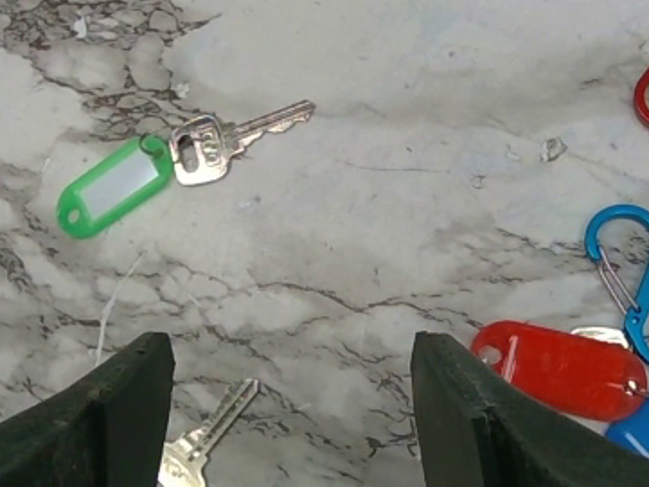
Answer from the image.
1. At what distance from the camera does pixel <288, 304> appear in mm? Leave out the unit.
228
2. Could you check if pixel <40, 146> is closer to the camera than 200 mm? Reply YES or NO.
NO
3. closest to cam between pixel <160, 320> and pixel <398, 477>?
pixel <398, 477>
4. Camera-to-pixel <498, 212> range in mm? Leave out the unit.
219
